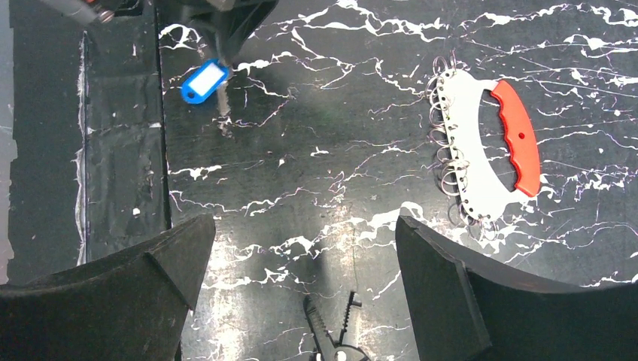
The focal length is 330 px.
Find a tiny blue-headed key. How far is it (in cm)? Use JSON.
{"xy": [200, 86], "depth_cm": 28.4}
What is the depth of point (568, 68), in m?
0.338
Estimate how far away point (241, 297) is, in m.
0.263
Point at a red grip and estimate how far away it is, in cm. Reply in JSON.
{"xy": [517, 122], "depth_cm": 31.6}
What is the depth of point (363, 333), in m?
0.266
